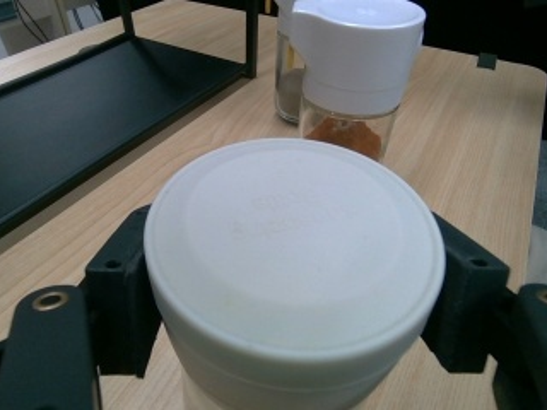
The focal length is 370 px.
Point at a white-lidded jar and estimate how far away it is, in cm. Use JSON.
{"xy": [293, 243], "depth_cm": 6.8}
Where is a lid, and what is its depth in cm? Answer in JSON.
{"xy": [356, 38], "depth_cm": 20.1}
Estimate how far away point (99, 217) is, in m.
0.27
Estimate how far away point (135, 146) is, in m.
0.34
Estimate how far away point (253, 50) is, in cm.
43.7
